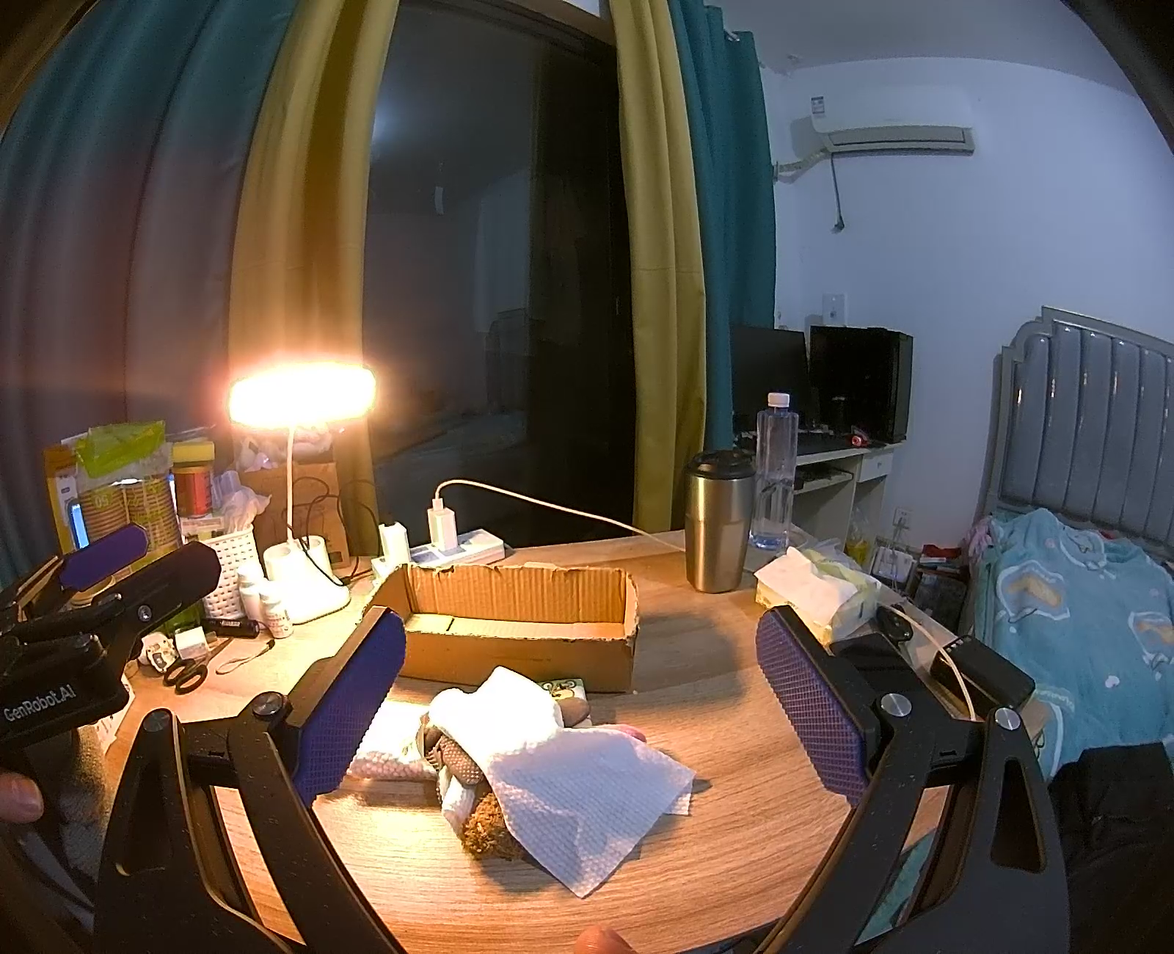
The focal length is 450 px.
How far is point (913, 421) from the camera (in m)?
1.607
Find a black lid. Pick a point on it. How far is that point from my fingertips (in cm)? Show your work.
Where the fingertips would meet: pixel (584, 604), depth: about 12.9 cm
Black lid: pixel (720, 464), depth: about 50.3 cm
Forward = object depth - fingertip depth = 50.3 - 12.9 = 37.4 cm
Right of the fingertips: about 15.9 cm
Down from the fingertips: about -5.4 cm
Distance = sqrt(forward^2 + right^2 + down^2) = sqrt(37.4^2 + 15.9^2 + (-5.4)^2) = 41.0 cm
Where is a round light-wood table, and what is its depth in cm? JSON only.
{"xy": [742, 742], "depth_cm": 30.4}
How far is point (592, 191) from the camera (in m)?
1.102
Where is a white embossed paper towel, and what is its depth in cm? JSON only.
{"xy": [588, 793], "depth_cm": 23.9}
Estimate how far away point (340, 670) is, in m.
0.078
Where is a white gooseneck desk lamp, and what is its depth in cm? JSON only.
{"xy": [301, 397], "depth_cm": 37.0}
